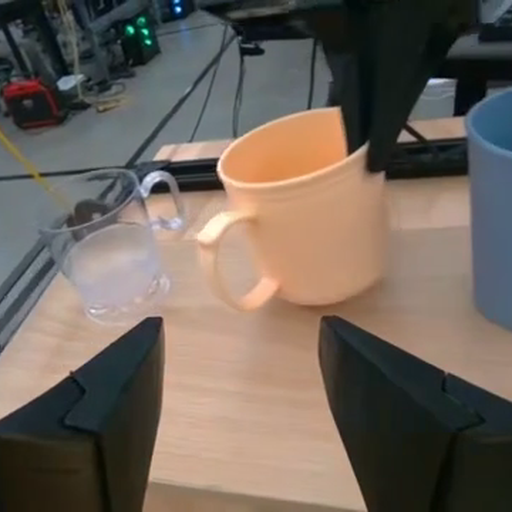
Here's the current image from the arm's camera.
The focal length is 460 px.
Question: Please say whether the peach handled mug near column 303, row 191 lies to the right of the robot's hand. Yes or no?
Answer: Yes

